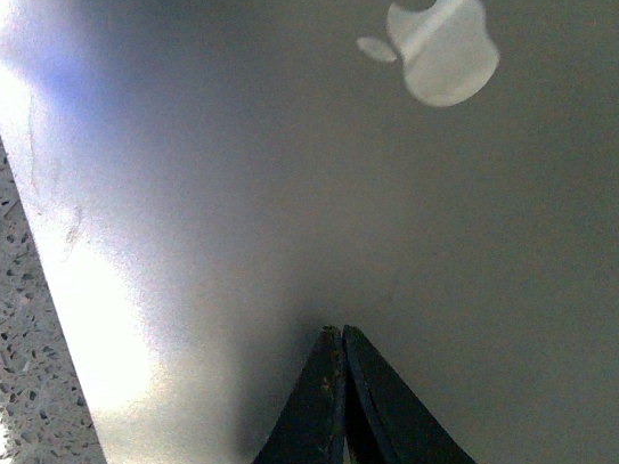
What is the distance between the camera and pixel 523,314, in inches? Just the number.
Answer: 4.4
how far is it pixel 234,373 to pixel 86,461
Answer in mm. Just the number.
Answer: 43
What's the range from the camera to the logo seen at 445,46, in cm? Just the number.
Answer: 11.3
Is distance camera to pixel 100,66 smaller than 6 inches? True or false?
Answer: True.
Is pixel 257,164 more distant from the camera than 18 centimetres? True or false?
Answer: False.
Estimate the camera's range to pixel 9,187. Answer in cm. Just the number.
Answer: 10.1
